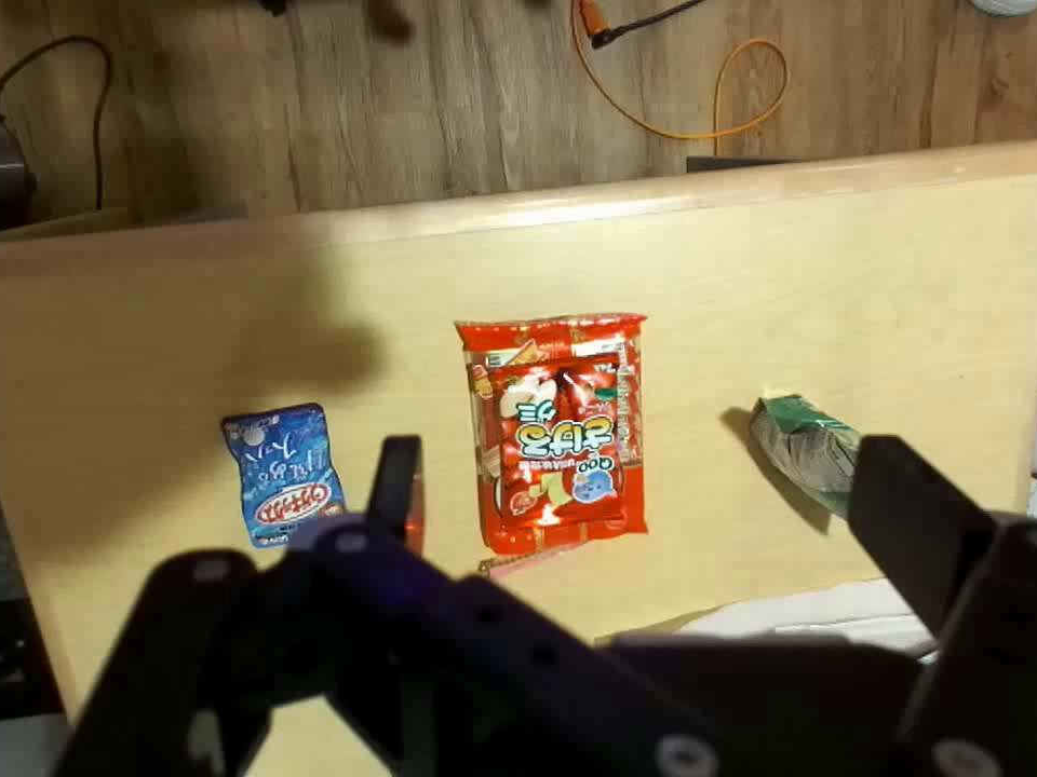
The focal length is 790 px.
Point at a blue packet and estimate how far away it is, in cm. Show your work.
Position in the image: (285, 478)
Edges: (270, 411), (298, 526)
Span in the image = sqrt((298 - 270)^2 + (526 - 411)^2) = 118 px
Actual span ≈ 10.2 cm
Depth = focal length * actual span / span in the image = 790 * 10.2 / 118 = 68.3 cm
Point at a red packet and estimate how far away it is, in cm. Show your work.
Position in the image: (562, 444)
Edges: (550, 318), (564, 546)
Span in the image = sqrt((564 - 550)^2 + (546 - 318)^2) = 228 px
Actual span ≈ 19.7 cm
Depth = focal length * actual span / span in the image = 790 * 19.7 / 228 = 68.3 cm
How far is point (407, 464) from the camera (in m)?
0.142
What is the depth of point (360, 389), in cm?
64.3
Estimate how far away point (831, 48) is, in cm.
136.1
